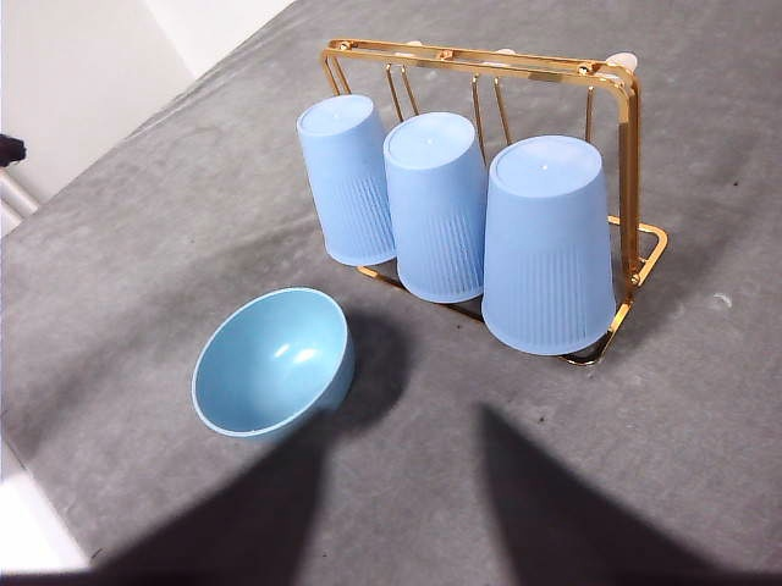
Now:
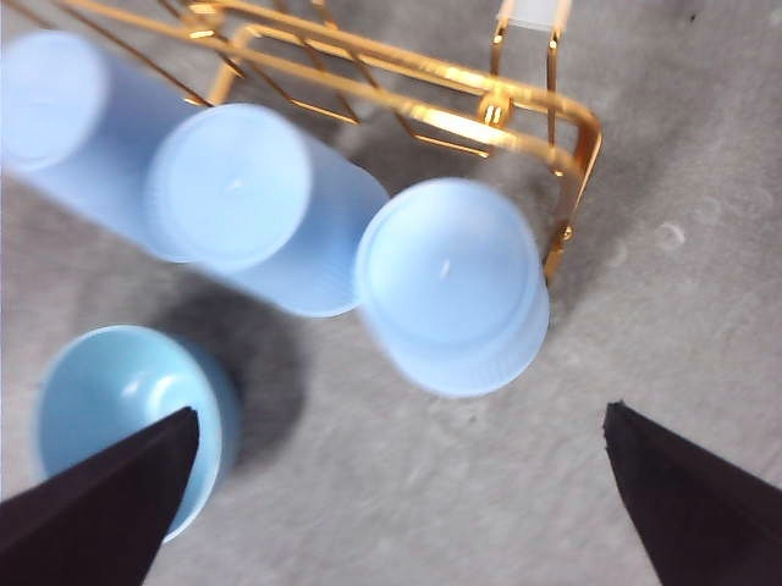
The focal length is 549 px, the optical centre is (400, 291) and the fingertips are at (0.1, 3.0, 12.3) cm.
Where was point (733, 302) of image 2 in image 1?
[775, 348]
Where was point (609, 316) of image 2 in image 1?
[668, 352]
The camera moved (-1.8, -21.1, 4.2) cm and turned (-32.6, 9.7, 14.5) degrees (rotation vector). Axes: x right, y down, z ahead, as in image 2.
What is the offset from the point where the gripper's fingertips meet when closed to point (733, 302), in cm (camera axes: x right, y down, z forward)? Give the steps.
Same point in image 1: (775, 348)
Lens distortion: small
Without the rotation = (775, 348) rotated by (32.6, -9.7, -14.5) degrees = (658, -67)
Shift in y = -67 - 302 = -369 px
Pixels from centre = -67 - 291 = -358 px
Depth = (focal length × move down - pixels from centre × move ahead) / shift = (549 × (-21.1) - (-358) × 4.2) / (-369) = (-11583.9 - (-1503.6)) / (-369) = -10080.3 / (-369) = 27.3 cm
Right of the camera = (x - centre x) × depth / focal length = (733 - 400) × 27.3 / 549 = 16.6 cm
Down from the camera = (y - centre y) × depth / focal length = (302 - 291) × 27.3 / 549 = 0.5 cm
Offset = (right, down, depth) - fingertips = (16.6, 0.5, 27.3) - (0.1, 3.0, 12.3) = (16.5, -2.5, 15.0) cm
Is that point where the fingertips would close? no
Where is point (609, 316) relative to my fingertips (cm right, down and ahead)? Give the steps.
Same point in image 1: (668, 352)
Lens distortion: small
Without the rotation = (668, 352) rotated by (32.6, -9.7, -14.5) degrees = (553, -36)
Shift in y = -36 - 316 = -352 px
Pixels from centre = -36 - 291 = -327 px
Depth = (focal length × move down - pixels from centre × move ahead) / shift = (549 × (-21.1) - (-327) × 4.2) / (-352) = (-11583.9 - (-1373.4)) / (-352) = -10210.5 / (-352) = 29.0 cm
Right of the camera = (x - centre x) × depth / focal length = (609 - 400) × 29.0 / 549 = 11.0 cm
Down from the camera = (y - centre y) × depth / focal length = (316 - 291) × 29.0 / 549 = 1.3 cm
Offset = (right, down, depth) - fingertips = (11.0, 1.3, 29.0) - (0.1, 3.0, 12.3) = (10.9, -1.7, 16.7) cm
Is that point where the fingertips would close? no
